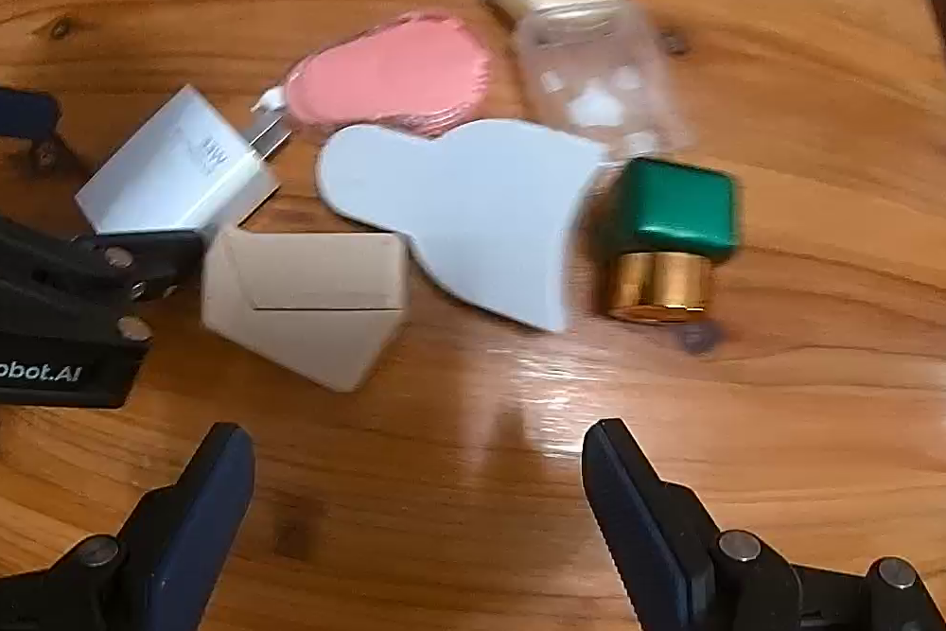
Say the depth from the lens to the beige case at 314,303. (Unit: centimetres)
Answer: Roughly 15.7 cm from the viewpoint.
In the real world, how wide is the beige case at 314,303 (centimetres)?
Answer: The beige case at 314,303: about 3.9 cm.
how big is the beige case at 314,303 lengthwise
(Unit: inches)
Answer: Estimated 2.3 in.
